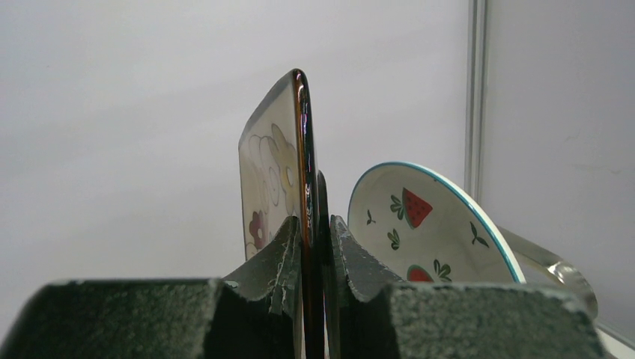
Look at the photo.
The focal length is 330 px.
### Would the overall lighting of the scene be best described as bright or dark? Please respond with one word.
Bright

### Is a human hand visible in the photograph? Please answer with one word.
No

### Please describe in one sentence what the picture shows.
A black gripper is positioned at a brown-edged, pale item with a floral pattern, beside a white plate decorated with red fruit and green leaves, against a plain pale background.

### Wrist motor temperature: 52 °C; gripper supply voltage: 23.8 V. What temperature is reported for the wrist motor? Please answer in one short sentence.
The wrist motor temperature is 52 °C.

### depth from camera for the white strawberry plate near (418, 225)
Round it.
10 inches

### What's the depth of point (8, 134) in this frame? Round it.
16 inches

